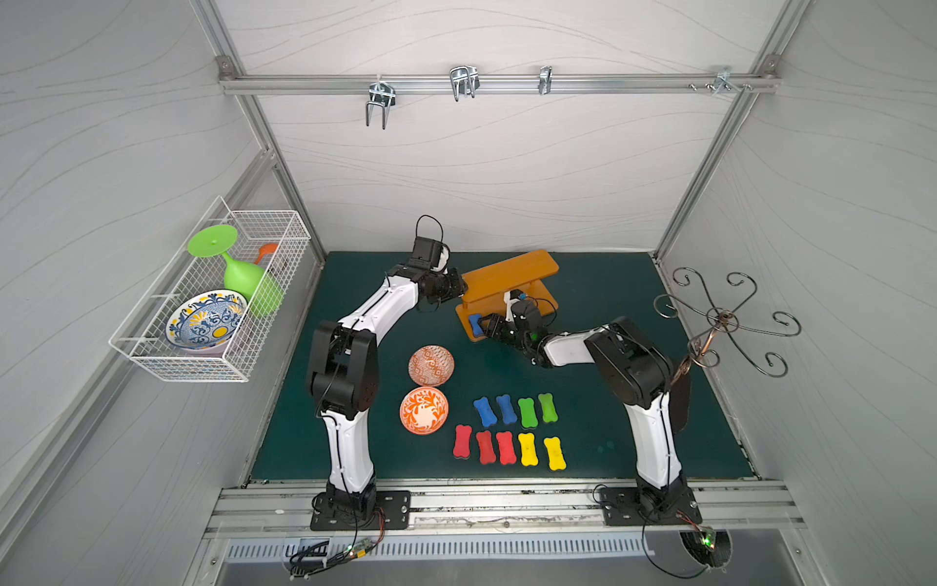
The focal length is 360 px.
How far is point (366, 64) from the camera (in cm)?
81.3
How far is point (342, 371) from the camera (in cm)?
54.0
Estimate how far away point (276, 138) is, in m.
0.940
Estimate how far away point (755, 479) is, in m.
0.814
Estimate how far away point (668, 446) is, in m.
0.629
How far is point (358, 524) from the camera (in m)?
0.706
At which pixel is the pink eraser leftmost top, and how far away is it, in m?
(462, 448), 0.822 m
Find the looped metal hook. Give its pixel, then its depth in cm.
(465, 80), 78.3 cm
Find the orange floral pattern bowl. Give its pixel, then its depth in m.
(424, 410), 0.879 m
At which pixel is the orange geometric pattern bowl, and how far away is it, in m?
(430, 365), 0.959 m
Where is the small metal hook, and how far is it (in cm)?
(544, 85), 79.2 cm
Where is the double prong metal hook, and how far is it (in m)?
(384, 94), 0.797 m
